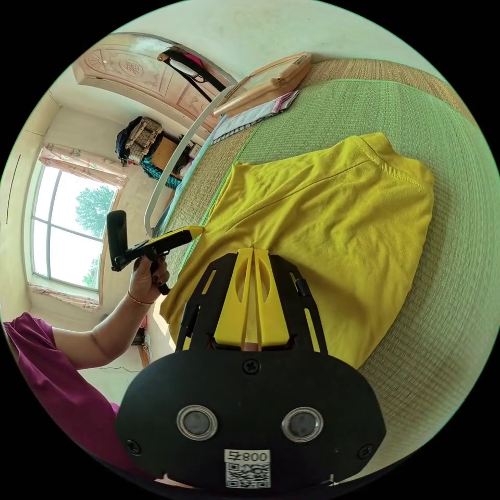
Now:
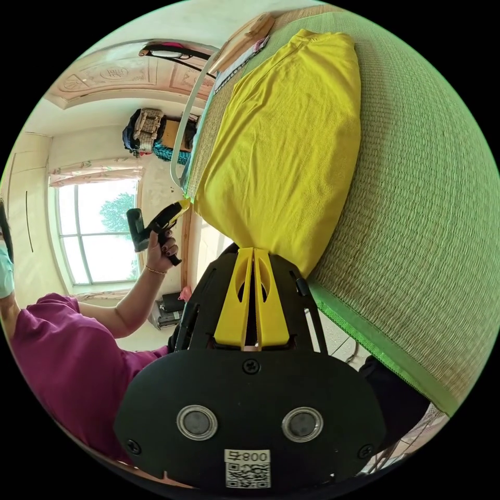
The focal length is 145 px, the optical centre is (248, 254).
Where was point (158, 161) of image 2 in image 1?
[143, 175]
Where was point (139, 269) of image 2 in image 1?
[99, 280]
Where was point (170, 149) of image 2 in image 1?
[158, 170]
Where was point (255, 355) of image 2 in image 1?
on the gripper
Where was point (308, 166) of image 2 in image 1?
hidden
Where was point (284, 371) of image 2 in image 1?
on the gripper
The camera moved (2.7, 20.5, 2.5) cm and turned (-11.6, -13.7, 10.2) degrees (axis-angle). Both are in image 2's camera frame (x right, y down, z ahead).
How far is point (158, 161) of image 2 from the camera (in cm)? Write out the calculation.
Match in image 1: (143, 175)
Lens distortion: too large to triangulate
Depth by eye ≈ 188.8 cm
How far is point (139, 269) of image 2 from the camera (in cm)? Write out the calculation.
Match in image 1: (99, 280)
Lens distortion: too large to triangulate
Depth by eye ≈ 267.9 cm
